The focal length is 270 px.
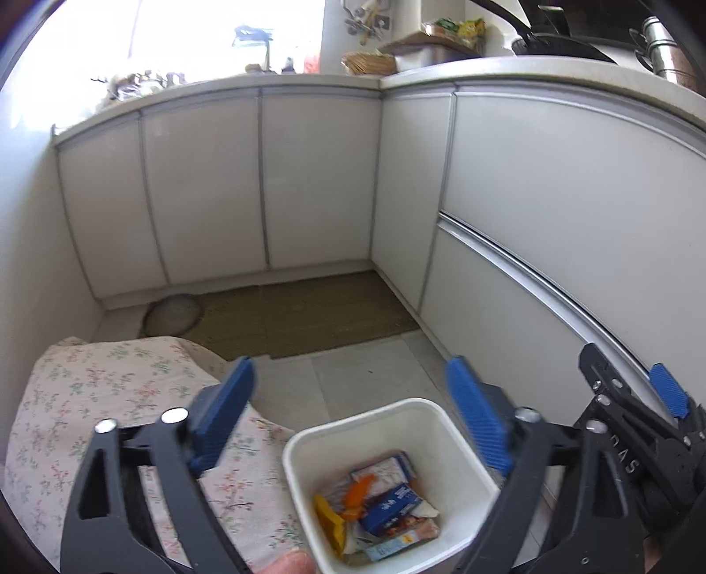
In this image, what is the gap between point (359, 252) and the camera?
1.06 meters

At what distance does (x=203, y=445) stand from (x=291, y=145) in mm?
864

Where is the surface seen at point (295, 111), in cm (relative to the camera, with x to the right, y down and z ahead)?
(-17.7, -54.2, 69.7)

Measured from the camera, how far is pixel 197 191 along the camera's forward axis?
72.2cm

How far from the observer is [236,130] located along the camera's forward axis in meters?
0.67

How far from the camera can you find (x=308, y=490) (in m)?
0.32

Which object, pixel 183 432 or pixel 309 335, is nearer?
pixel 183 432

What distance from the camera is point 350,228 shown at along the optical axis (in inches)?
38.87

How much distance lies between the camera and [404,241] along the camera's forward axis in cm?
80.3

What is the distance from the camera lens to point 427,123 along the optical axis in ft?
1.88

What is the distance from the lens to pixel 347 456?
14.15 inches

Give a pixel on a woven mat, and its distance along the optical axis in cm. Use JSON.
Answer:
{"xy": [309, 314], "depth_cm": 90.0}

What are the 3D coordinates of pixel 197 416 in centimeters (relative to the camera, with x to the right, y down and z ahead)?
(-4.8, 4.0, 6.8)

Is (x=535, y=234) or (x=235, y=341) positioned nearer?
(x=535, y=234)

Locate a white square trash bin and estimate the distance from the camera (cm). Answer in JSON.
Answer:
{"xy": [336, 435], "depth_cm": 31.9}

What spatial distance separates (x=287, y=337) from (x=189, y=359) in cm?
43.2

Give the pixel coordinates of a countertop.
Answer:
(508, 71)

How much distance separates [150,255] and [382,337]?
853 millimetres

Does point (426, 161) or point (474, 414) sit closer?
point (474, 414)

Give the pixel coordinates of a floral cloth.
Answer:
(110, 398)

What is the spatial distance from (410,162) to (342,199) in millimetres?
302
